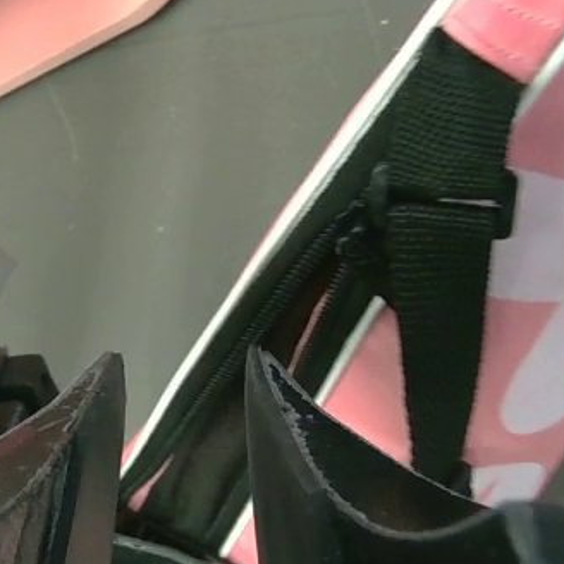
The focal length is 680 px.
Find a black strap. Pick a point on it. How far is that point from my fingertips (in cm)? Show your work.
Where the fingertips would meet: at (185, 365), depth ~ 14.9 cm
Black strap: at (446, 181), depth ~ 13.9 cm
Ahead = object depth - fingertip depth = 13.9 - 14.9 = -1.0 cm
Right of the fingertips ~ 5.4 cm
Down from the fingertips ~ -3.9 cm
Straight-line distance = sqrt(ahead**2 + right**2 + down**2) = sqrt((-1.0)**2 + 5.4**2 + (-3.9)**2) = 6.7 cm
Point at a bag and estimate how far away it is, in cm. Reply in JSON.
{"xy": [461, 277], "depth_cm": 14.6}
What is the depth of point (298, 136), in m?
0.422
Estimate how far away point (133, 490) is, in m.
0.217
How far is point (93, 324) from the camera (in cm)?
53.5
